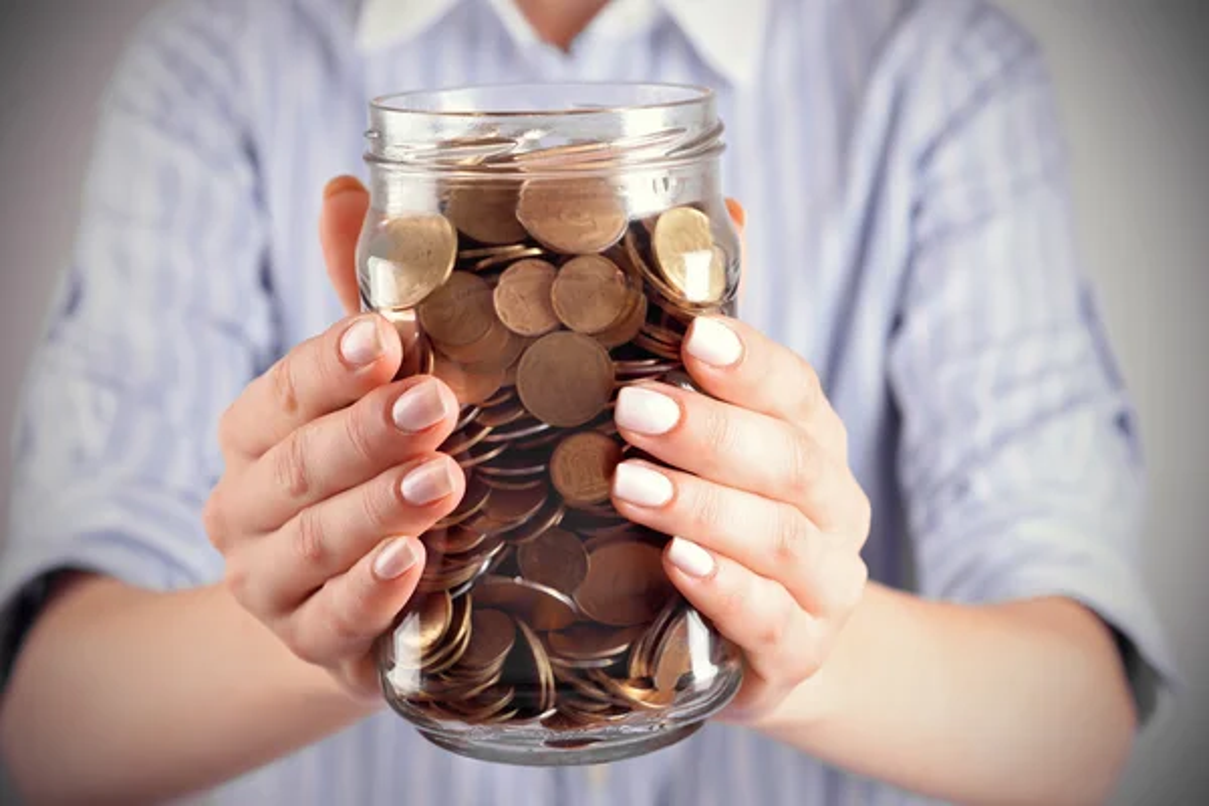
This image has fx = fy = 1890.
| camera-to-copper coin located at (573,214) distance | 41.0cm |
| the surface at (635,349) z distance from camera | 42.4cm |
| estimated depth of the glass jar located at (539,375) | 40.9cm |
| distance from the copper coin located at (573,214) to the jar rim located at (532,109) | 6.6cm |
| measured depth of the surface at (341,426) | 43.2cm |
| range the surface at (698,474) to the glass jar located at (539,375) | 5.1cm |
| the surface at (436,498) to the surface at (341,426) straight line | 3.1cm |
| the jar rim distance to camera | 46.7cm |
